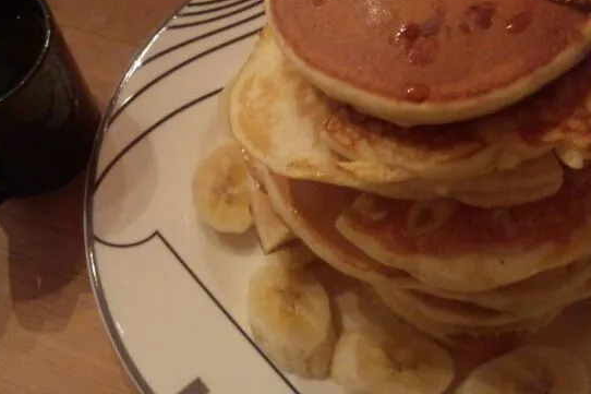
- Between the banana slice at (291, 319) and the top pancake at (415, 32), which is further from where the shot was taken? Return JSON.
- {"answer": "banana slice"}
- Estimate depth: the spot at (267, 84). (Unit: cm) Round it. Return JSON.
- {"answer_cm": 49}
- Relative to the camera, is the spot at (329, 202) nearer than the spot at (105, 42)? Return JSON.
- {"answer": true}
